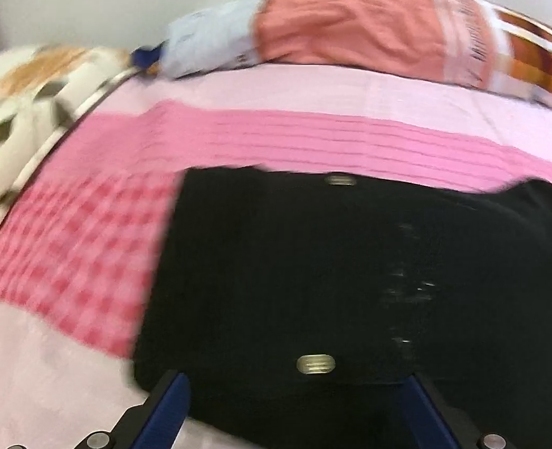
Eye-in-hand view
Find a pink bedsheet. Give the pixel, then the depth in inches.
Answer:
(293, 139), 12.5 in
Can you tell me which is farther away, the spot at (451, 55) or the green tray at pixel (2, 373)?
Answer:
I can't find the green tray in this picture.
